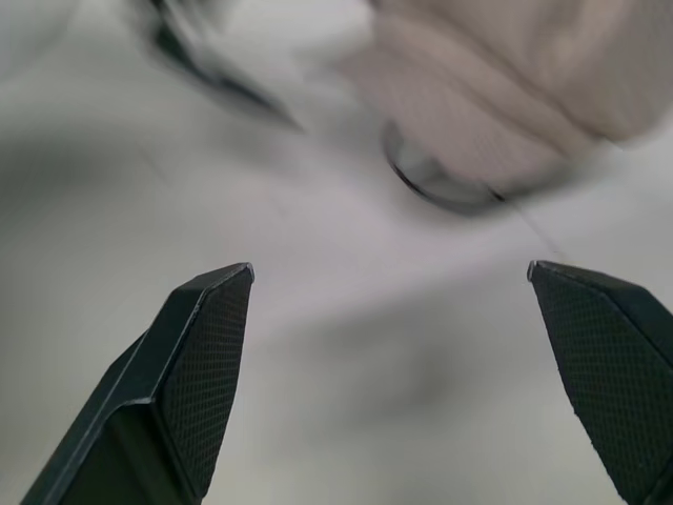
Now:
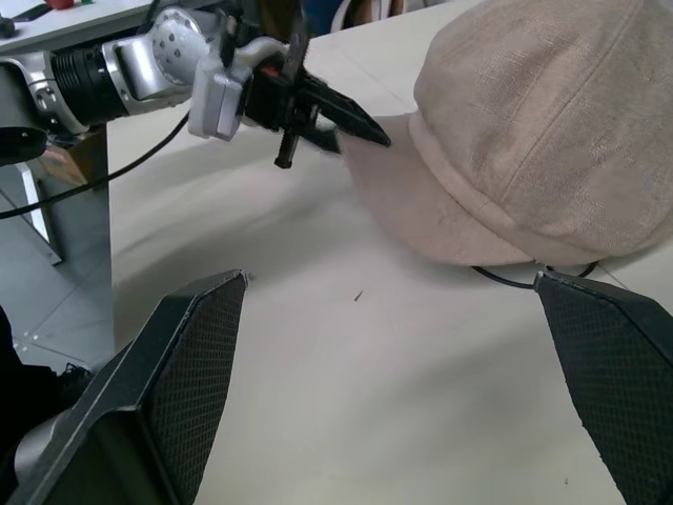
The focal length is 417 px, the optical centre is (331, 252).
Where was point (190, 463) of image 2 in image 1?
on the gripper
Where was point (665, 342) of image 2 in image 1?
on the gripper
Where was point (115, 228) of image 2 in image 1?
out of view
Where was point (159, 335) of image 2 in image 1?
on the gripper
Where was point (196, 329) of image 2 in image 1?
on the gripper
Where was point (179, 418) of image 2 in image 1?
on the gripper
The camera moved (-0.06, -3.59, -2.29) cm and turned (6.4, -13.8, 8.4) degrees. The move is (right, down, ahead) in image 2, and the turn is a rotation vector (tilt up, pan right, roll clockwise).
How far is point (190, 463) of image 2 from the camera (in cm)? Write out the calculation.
Match in image 1: it moves with the camera, so can't triangulate
Depth ≈ 6.9 cm
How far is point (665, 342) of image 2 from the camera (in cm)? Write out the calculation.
Match in image 1: it moves with the camera, so can't triangulate
Depth ≈ 6.4 cm
